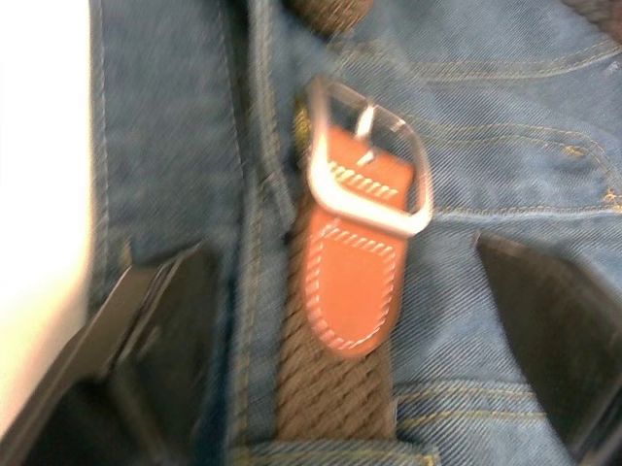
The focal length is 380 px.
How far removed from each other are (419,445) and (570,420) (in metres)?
0.039

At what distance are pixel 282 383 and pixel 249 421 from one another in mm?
10

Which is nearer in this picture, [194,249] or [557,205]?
[194,249]

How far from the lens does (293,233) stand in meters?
0.097

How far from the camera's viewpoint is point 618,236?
16.2cm

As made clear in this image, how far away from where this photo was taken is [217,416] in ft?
0.272

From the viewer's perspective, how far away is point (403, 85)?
0.142m

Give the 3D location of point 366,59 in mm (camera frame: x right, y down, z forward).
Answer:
(21, -62, 138)

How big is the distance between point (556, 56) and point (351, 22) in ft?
0.439

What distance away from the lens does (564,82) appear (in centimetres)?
19.2

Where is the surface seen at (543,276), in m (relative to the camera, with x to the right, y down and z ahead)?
(0.046, 0.009, 0.074)

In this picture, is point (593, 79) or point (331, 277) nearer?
point (331, 277)

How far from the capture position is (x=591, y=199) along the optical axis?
160mm

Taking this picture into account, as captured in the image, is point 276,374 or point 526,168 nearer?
point 276,374

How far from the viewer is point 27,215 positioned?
9.1 cm

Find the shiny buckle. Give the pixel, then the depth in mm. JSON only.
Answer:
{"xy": [368, 160], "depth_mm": 106}

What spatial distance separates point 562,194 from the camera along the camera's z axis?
15.4cm

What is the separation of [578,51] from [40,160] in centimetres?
25.5
